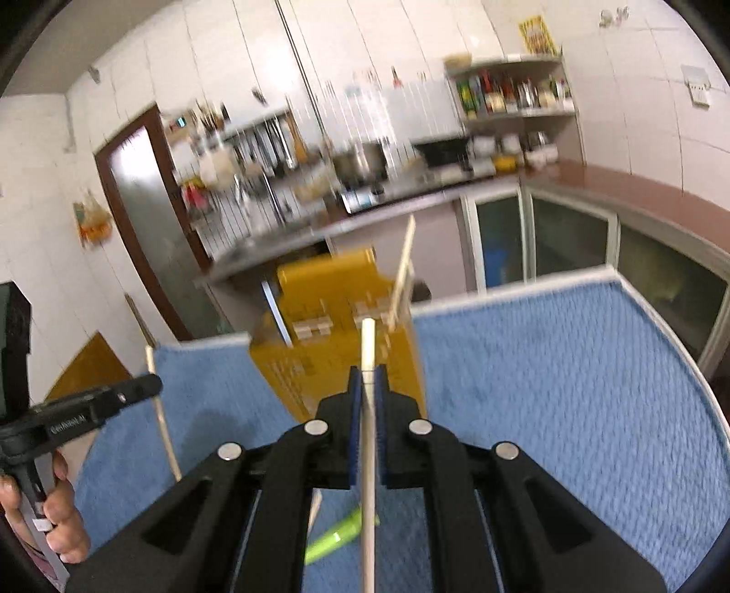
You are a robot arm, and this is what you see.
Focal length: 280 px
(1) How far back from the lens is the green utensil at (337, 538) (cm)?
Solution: approximately 17.6 centimeters
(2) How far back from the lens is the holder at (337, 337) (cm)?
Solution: approximately 22.7 centimeters
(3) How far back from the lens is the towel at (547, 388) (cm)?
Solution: approximately 25.0 centimeters
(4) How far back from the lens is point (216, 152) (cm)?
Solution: approximately 119.6 centimeters
